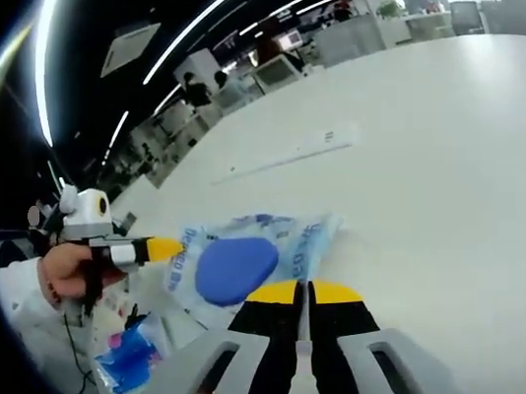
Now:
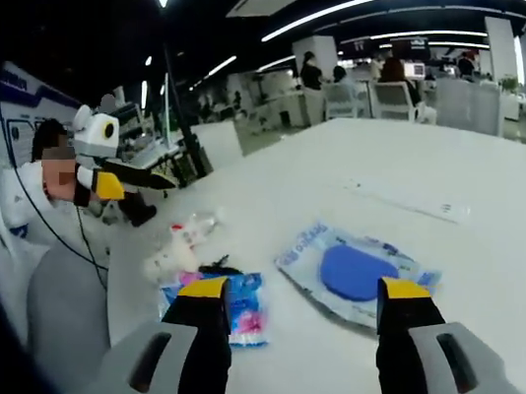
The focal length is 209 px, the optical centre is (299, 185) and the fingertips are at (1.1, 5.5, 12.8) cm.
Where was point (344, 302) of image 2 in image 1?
[222, 311]
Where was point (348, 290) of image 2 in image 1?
[223, 294]
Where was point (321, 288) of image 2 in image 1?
[200, 302]
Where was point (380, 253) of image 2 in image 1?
[252, 230]
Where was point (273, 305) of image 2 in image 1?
[166, 339]
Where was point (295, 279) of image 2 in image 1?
[179, 302]
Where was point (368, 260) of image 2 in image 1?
[241, 245]
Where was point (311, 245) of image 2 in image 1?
[187, 257]
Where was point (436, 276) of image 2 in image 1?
[326, 223]
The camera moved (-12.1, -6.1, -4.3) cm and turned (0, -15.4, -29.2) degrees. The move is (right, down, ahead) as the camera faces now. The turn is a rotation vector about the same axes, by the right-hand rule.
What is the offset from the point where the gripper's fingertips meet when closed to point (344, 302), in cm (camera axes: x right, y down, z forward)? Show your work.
In image 1: (222, 311)
Lens distortion: too large to triangulate
Depth ≈ 20.7 cm
Right of the camera ≈ 5.1 cm
Down from the camera ≈ 13.4 cm
From the fingertips = (right, down, depth) - fingertips = (5.1, 13.4, 20.7) - (1.1, 5.5, 12.8) = (4.0, 7.9, 7.9) cm
Would closing now pinch that exact spot? no
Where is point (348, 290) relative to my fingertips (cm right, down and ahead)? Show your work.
In image 1: (223, 294)
Lens distortion: too large to triangulate
Depth ≈ 21.8 cm
Right of the camera ≈ 5.7 cm
Down from the camera ≈ 12.2 cm
From the fingertips = (right, down, depth) - fingertips = (5.7, 12.2, 21.8) - (1.1, 5.5, 12.8) = (4.6, 6.7, 9.0) cm
Would closing now pinch that exact spot? no
